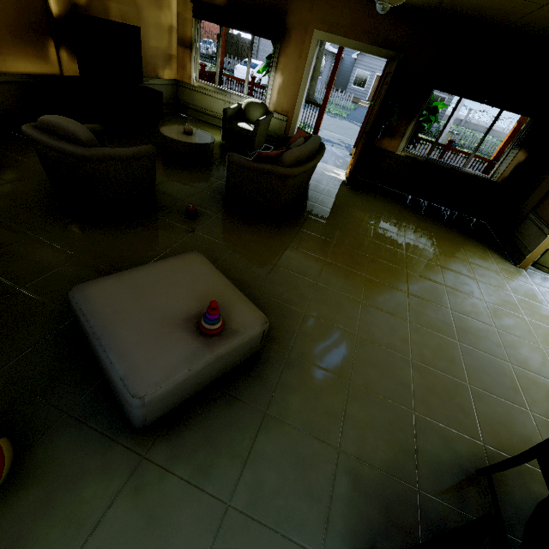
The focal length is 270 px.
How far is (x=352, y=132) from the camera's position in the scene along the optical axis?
14.7m

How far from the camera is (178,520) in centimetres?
129

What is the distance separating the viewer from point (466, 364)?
8.21 ft

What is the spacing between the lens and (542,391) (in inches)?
97.2

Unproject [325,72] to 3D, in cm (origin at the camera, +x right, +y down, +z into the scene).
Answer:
(474, -1878, 2552)

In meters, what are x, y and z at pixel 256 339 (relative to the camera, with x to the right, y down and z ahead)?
(-0.12, 0.44, 1.85)

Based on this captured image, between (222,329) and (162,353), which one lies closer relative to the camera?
(162,353)

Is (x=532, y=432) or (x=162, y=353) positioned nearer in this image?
(x=162, y=353)

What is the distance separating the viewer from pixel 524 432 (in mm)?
2094

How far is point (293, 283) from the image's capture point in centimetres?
282

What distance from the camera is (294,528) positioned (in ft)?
4.46

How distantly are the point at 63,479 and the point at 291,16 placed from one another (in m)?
7.21

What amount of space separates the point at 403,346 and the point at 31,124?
12.9ft

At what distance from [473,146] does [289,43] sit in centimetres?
2137

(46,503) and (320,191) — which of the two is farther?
(320,191)

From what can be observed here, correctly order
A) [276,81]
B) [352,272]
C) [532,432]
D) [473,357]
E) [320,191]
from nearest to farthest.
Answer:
[532,432] → [473,357] → [352,272] → [320,191] → [276,81]

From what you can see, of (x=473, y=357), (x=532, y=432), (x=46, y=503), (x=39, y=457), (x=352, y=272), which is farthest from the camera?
(x=352, y=272)

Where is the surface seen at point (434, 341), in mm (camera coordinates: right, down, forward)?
(1540, 648, 2643)

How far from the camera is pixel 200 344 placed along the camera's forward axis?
62.4 inches

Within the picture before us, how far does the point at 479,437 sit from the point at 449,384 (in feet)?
1.30

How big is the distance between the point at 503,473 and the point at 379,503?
3.20ft

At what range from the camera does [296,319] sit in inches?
96.3

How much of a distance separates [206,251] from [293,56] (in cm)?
507
